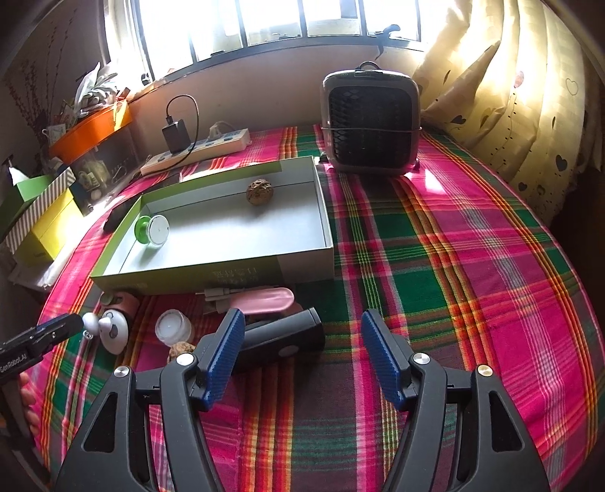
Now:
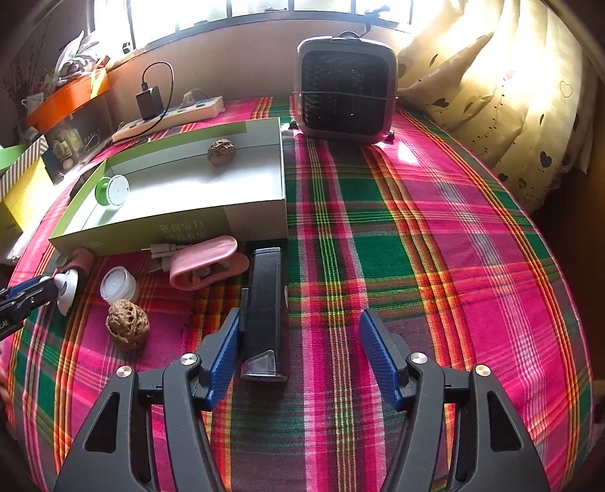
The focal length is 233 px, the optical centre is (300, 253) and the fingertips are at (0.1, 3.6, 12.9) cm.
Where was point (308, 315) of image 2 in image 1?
[357, 349]
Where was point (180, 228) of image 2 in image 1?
[233, 274]
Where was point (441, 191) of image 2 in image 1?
[467, 219]
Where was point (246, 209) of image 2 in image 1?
[298, 257]
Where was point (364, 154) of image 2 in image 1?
[394, 187]
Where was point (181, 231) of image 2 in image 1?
[234, 276]
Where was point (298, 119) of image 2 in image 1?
[328, 153]
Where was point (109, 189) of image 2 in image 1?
[150, 228]
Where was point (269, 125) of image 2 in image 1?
[303, 164]
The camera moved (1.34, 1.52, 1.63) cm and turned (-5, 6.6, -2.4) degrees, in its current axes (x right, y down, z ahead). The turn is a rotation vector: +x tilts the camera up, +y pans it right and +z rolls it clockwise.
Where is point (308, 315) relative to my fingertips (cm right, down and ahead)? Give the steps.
Same point in image 1: (357, 349)
Lens distortion: too large to triangulate
Estimated depth ≈ 12.6 cm
Right of the camera = (x − centre x) × depth / focal length = (308 − 300) × 12.6 / 233 = 0.4 cm
Down from the camera = (y − centre y) × depth / focal length = (315 − 253) × 12.6 / 233 = 3.4 cm
From the fingertips = (right, down, depth) − fingertips = (0.4, 3.4, 12.6) − (0.1, 3.6, 12.9) = (0.3, -0.2, -0.3) cm
Between the fingers? yes
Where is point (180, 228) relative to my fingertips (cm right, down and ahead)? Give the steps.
Same point in image 1: (233, 274)
Lens distortion: too large to triangulate
Estimated depth ≈ 14.0 cm
Right of the camera ≈ -8.0 cm
Down from the camera ≈ -1.7 cm
From the fingertips = (right, down, depth) − fingertips = (-8.0, -1.7, 14.0) − (0.1, 3.6, 12.9) = (-8.1, -5.3, 1.1) cm
Between the fingers? no
